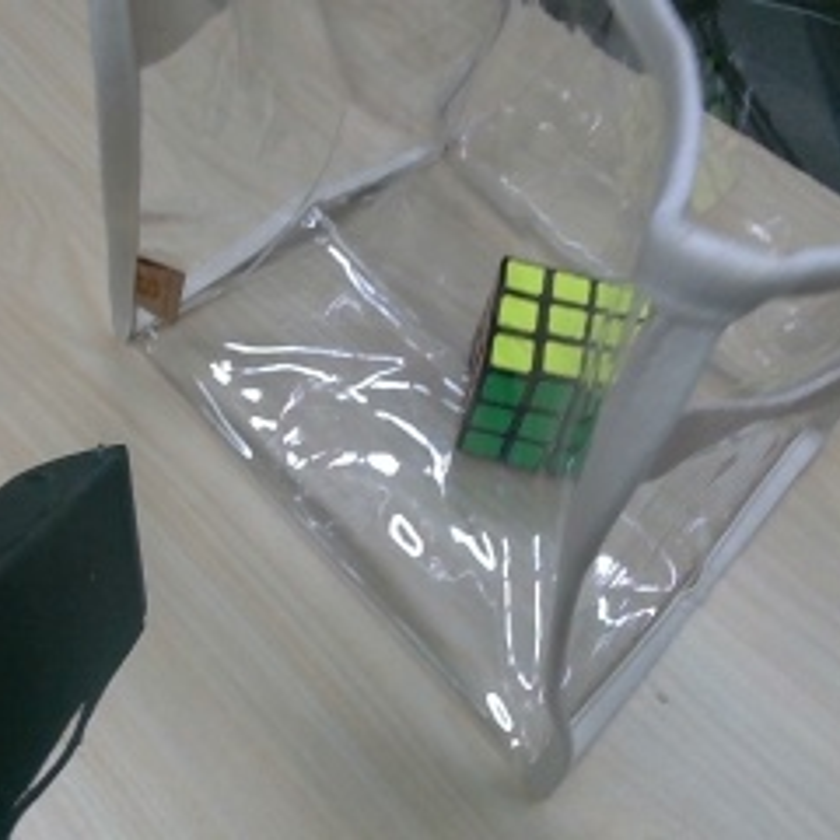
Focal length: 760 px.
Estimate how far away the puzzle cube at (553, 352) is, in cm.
29.8
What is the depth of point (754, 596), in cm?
29.4
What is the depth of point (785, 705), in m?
0.27
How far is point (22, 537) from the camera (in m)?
0.07
